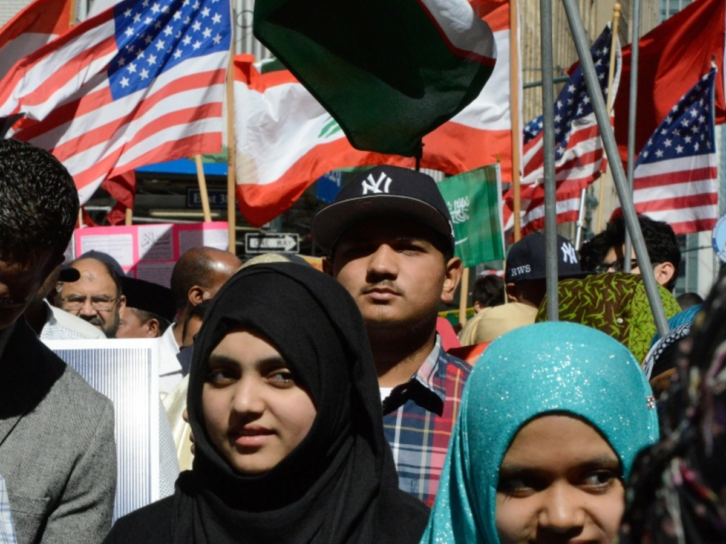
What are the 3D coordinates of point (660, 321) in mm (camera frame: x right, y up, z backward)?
(839, -141, -3521)

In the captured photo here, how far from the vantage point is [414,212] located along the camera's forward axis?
3667mm

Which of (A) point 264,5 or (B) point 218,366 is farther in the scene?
(A) point 264,5

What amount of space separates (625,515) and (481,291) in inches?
353

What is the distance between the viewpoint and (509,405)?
2250mm

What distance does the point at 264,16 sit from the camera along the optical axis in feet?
16.0

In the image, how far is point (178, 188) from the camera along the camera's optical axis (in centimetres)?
2121

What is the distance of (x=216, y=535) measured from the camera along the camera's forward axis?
272 cm

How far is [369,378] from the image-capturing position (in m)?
2.89

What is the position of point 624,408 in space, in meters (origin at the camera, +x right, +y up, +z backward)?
(0.47, -0.25, -2.26)

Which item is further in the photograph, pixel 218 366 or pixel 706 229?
pixel 706 229

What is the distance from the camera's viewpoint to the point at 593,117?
12279mm

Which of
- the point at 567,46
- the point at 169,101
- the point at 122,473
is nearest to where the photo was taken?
the point at 122,473

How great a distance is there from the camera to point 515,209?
761cm

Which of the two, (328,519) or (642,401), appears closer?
(642,401)

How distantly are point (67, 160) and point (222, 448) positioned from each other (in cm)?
567

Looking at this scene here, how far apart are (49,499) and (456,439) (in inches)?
38.0

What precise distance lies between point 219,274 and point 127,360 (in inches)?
121

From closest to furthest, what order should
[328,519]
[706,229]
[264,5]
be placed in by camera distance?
[328,519], [264,5], [706,229]

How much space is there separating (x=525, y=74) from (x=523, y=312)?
127ft

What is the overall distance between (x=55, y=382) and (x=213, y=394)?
1.34 ft

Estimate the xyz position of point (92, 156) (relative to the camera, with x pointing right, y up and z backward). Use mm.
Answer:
(-1752, 752, -8140)

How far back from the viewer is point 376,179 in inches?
146
